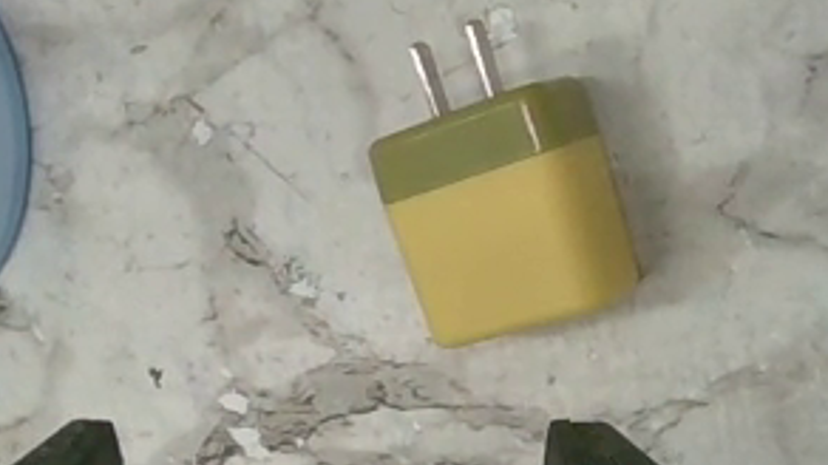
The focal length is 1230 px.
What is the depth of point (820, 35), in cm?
22.5
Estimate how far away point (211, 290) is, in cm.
30.7
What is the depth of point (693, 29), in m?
0.237
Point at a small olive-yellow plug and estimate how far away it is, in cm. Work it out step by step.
Location: (494, 185)
Edge pixels: (390, 214), (602, 144)
Size in pixels = sqrt((602 - 390)^2 + (214 - 144)^2) = 223 px
True size: about 4.4 cm
Depth = focal length * true size / size in pixels = 1230 * 4.4 / 223 = 24.3 cm
